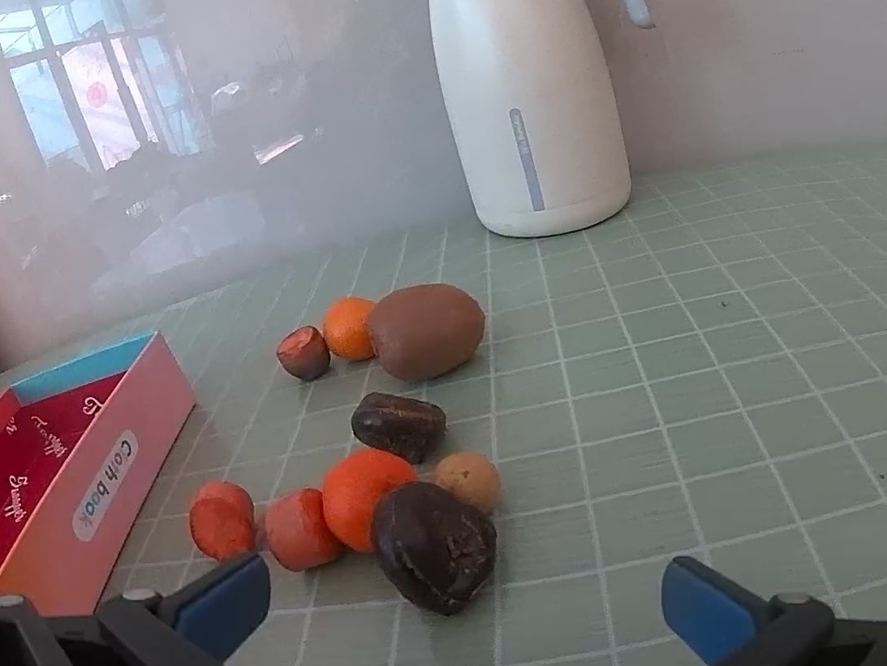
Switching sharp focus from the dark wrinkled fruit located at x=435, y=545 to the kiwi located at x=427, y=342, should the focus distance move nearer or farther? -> Farther.
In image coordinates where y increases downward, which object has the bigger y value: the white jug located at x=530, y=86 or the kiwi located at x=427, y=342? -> The kiwi.
